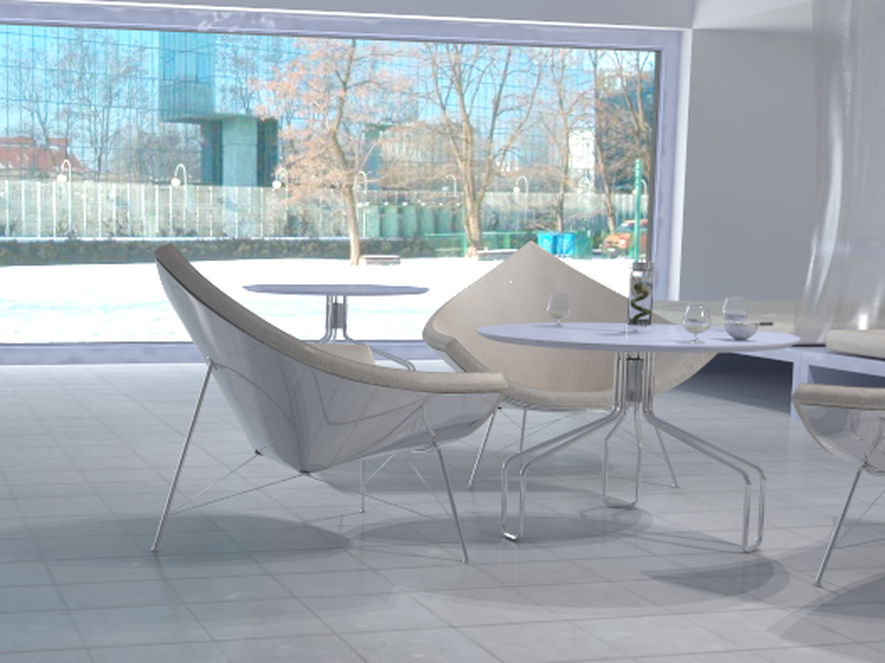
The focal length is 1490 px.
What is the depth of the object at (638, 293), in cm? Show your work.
Edges: (642, 260), (639, 326)
True span ≈ 17.5 cm
Apparent span = sqrt((642 - 639)^2 + (326 - 260)^2) = 66 px
Depth = focal length * true span / apparent span = 1490 * 17.5 / 66 = 395.1 cm
